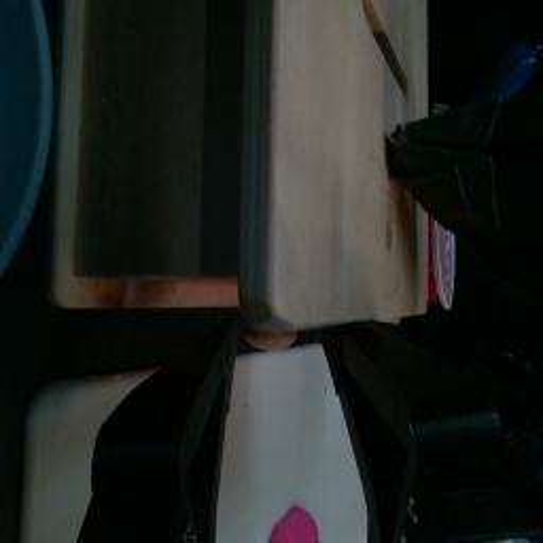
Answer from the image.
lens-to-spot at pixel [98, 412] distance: 11.8 centimeters
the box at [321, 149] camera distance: 8.3 centimeters
